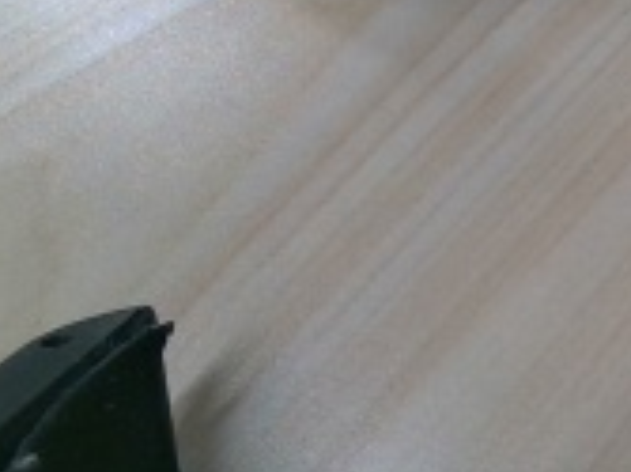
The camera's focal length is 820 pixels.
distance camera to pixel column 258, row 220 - 0.118 meters.
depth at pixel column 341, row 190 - 0.118 meters.
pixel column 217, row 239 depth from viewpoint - 0.118 meters.
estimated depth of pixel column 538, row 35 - 0.127 meters.
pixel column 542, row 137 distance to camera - 0.117 meters.
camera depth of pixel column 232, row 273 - 0.115 meters.
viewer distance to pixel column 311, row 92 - 0.128 meters.
